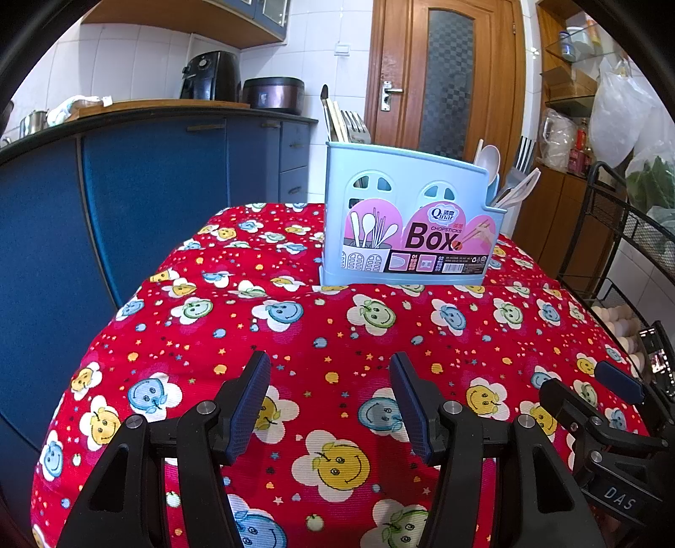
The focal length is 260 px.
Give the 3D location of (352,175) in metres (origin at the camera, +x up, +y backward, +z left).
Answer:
(0.091, -0.194, -0.016)

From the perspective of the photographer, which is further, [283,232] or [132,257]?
[132,257]

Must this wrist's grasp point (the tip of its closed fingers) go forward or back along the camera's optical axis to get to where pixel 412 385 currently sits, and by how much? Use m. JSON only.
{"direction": "back", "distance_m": 0.043}

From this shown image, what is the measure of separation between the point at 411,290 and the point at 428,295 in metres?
0.02

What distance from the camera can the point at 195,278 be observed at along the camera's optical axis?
0.25 m

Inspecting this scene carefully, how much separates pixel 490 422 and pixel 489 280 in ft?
0.94

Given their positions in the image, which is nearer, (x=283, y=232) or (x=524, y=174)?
(x=524, y=174)

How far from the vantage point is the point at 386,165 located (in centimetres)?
18.9

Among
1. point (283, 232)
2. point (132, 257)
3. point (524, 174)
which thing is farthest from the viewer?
point (132, 257)

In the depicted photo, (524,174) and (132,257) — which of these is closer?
(524,174)

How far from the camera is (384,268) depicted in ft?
0.79

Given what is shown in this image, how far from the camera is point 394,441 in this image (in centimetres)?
12.3

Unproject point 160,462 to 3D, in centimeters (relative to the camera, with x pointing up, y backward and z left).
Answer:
(-5.7, -5.7, 5.6)

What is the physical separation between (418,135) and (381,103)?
25.6cm

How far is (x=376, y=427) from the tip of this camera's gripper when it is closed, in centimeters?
5.0

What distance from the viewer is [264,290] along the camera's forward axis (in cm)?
24.7

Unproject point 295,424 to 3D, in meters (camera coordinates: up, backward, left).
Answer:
(-0.075, -0.130, 0.021)

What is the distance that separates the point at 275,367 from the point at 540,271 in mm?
431

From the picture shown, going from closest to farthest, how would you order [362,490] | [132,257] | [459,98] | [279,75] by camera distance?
[362,490] → [132,257] → [459,98] → [279,75]

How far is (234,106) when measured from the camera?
1.932 ft

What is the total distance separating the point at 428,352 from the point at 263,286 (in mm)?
164

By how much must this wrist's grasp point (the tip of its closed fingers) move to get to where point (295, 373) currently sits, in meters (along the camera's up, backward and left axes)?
(-0.020, -0.032, 0.024)

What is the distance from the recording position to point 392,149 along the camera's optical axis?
181 mm

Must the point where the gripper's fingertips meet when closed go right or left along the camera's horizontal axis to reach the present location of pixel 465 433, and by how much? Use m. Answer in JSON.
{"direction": "right", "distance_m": 0.040}

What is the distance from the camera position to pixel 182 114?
0.42 m

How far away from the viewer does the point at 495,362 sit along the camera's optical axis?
0.18 metres

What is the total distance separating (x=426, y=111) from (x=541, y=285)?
1.21 meters
